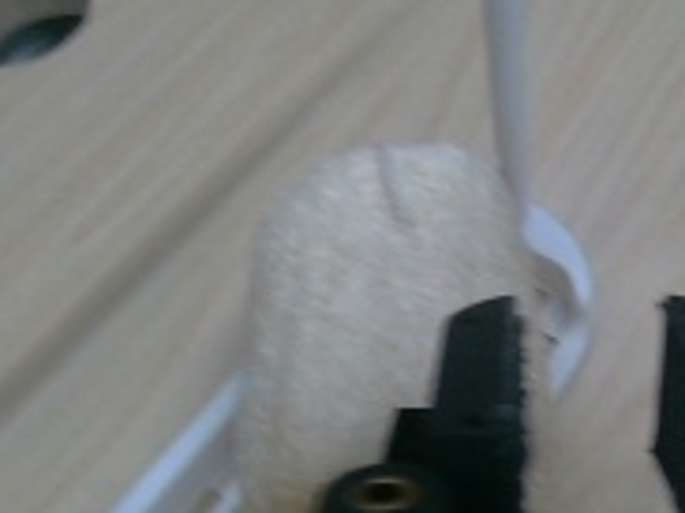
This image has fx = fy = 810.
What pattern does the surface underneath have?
Light wood grain
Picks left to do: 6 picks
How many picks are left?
6 picks
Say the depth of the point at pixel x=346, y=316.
Looking through the camera, the point at pixel x=346, y=316 is about 14.4 cm away.
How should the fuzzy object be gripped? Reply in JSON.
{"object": "pale fuzzy object", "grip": "gentle but secure pinch", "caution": "avoid snagging the fuzzy surface or catching the white items beside it"}
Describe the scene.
A blurry close-up shows a pale, fuzzy object with a rounded end on a light wood-grain surface. Black gripper jaws reach in from the lower right, and white items, including a thin upright strip or rod, are partly visible around the fuzzy object. Something dark and rounded is cut off at the top left corner.
